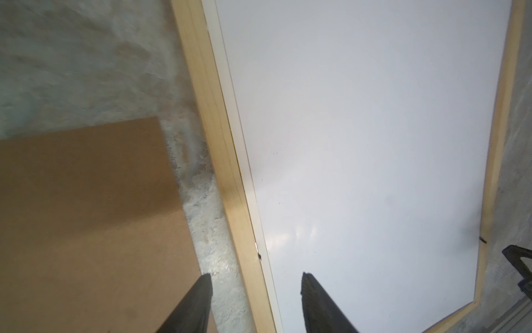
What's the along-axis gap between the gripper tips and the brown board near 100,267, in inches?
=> The brown board near 100,267 is 0.8 inches ahead.
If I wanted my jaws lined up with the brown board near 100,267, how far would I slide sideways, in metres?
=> Something like 0.098 metres left.
